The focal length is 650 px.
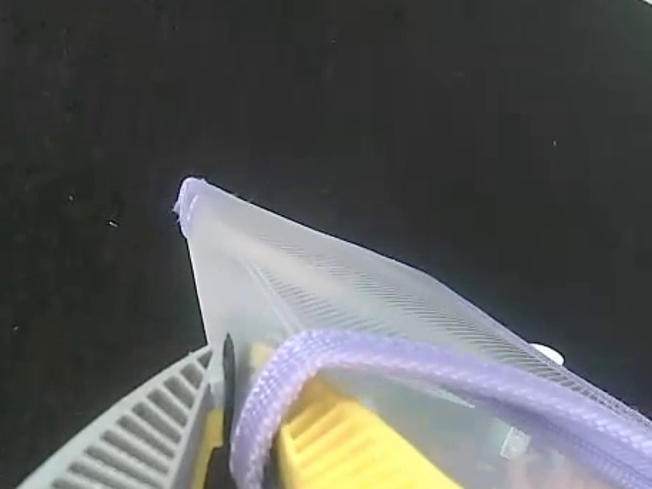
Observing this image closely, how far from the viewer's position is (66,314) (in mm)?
268

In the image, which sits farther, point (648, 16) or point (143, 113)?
point (648, 16)

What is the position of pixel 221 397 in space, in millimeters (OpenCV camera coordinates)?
(-20, 29, 123)

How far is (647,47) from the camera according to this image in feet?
1.333

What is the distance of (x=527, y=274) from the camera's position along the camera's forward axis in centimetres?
34.6

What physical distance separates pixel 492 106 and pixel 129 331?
22.6cm

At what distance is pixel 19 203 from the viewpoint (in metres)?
0.271

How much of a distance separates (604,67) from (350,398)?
0.344 m

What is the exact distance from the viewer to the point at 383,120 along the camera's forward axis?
337mm

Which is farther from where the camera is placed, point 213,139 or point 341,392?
point 213,139

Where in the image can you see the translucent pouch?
[430, 344]

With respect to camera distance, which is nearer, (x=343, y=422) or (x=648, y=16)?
(x=343, y=422)

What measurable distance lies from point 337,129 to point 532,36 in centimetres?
13.7

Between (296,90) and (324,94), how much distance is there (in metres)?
0.015

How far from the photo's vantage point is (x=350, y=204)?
0.321 metres

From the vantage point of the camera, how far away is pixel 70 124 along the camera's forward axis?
0.285 m

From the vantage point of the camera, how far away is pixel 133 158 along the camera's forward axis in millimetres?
291

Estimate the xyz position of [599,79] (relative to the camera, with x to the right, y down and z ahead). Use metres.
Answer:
(0.159, -0.096, 0.389)
